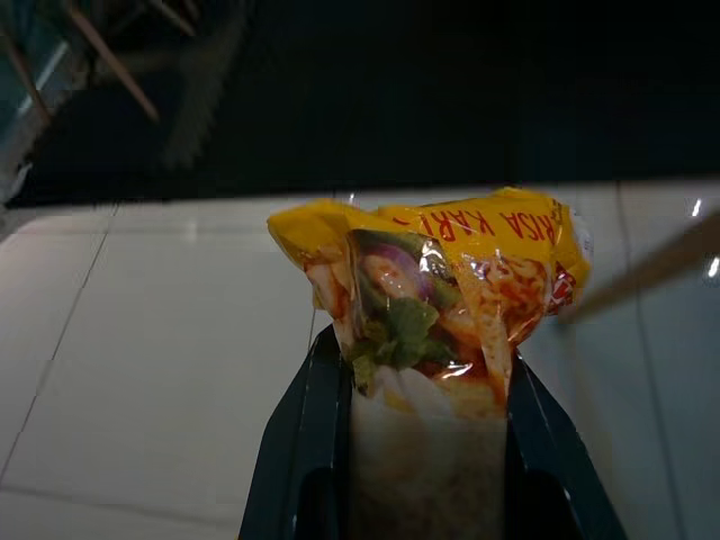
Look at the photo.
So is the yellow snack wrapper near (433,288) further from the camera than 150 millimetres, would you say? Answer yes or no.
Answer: No.
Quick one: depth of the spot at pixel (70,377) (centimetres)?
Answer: 91.8 centimetres.
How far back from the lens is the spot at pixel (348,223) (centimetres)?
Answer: 7.3 centimetres.
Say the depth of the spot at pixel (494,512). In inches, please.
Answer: 2.6 inches.
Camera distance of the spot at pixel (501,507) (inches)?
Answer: 2.6 inches.
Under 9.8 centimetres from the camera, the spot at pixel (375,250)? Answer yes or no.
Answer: Yes.
